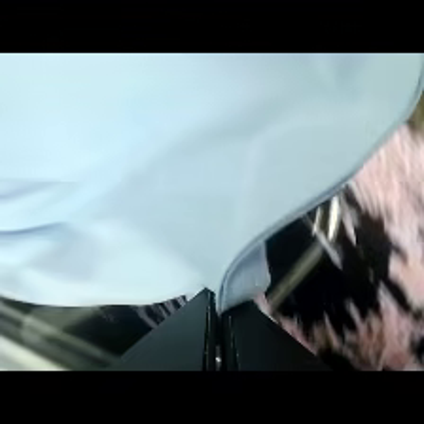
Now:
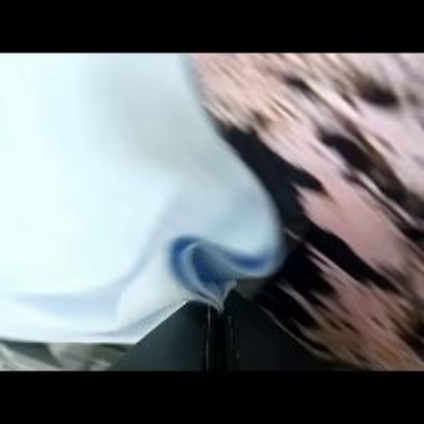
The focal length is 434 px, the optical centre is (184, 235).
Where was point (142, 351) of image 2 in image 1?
on the gripper
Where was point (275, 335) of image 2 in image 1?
on the gripper
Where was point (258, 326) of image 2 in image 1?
on the gripper
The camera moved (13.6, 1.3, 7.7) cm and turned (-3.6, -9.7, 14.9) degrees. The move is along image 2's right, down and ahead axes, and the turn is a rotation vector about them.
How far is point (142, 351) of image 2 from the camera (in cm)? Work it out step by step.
In image 1: it moves with the camera, so can't triangulate
Depth ≈ 11.0 cm
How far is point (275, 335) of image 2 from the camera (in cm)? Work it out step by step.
In image 1: it moves with the camera, so can't triangulate
Depth ≈ 11.9 cm
